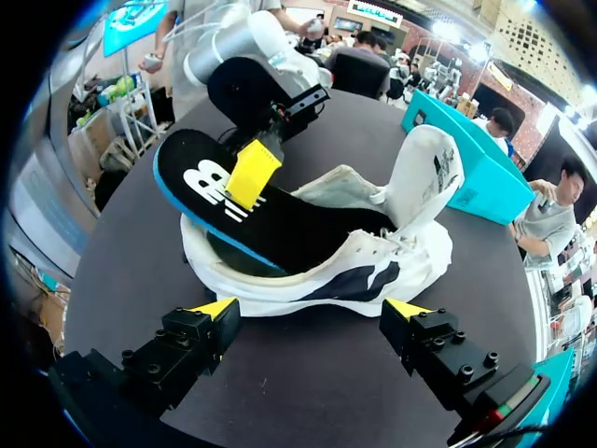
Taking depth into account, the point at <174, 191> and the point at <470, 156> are 40.8 cm apart.
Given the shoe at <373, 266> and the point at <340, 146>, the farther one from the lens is the point at <340, 146>.
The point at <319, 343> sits 17.2 cm from the camera.
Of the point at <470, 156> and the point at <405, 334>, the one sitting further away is the point at <470, 156>.
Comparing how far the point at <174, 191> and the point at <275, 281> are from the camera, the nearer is the point at <174, 191>.
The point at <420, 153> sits 11.6 cm from the camera.
